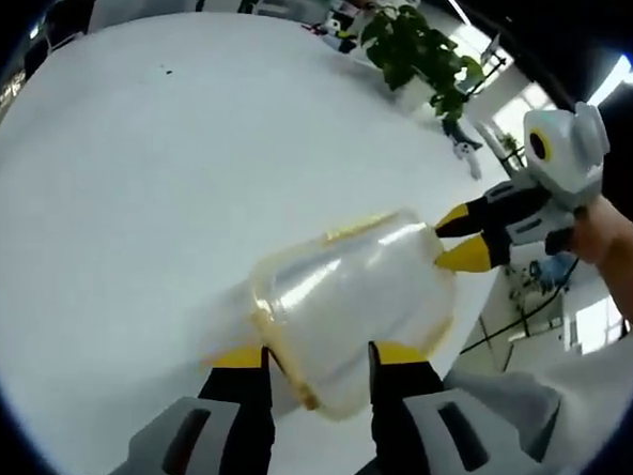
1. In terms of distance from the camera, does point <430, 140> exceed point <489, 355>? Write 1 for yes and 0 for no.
0
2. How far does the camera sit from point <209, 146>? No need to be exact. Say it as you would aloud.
Two hundred seventeen millimetres.
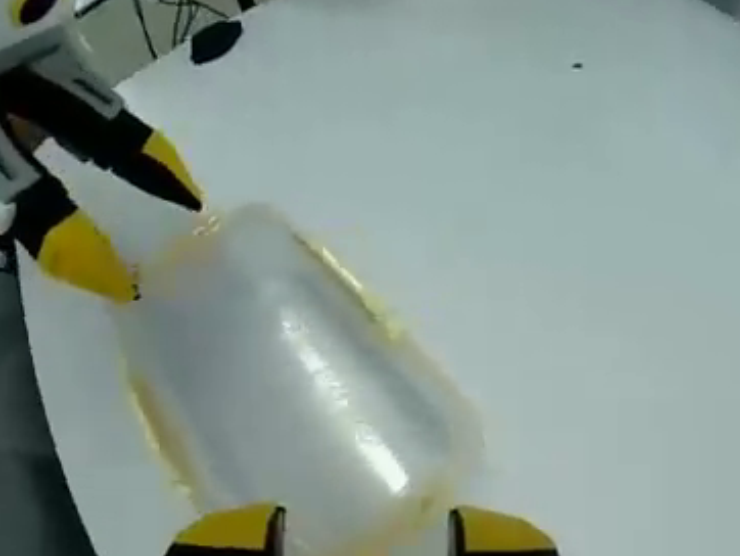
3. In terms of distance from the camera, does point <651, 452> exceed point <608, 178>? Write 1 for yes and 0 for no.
0
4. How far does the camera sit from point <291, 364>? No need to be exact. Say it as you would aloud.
Two hundred forty-eight millimetres.
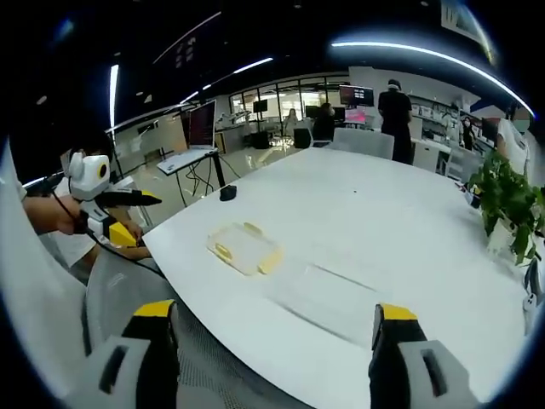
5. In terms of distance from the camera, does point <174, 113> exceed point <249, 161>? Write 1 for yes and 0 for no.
1
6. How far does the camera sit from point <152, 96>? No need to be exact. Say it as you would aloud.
Three thousand seven hundred six millimetres.
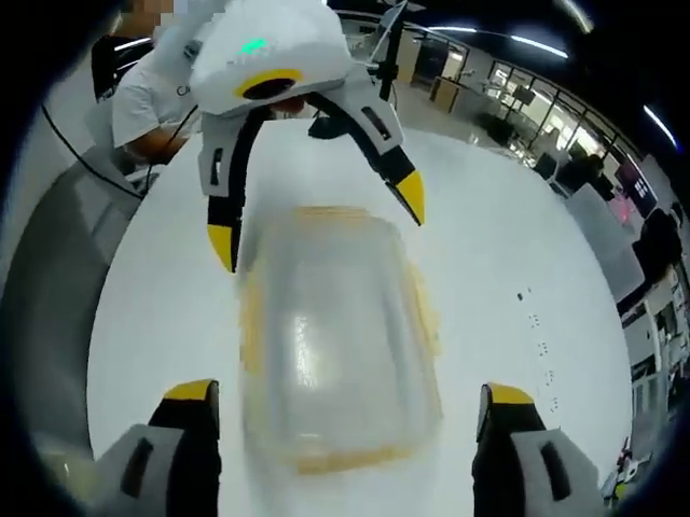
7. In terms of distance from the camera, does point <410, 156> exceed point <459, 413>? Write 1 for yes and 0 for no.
1
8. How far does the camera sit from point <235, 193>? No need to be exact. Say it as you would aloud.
One hundred forty millimetres.
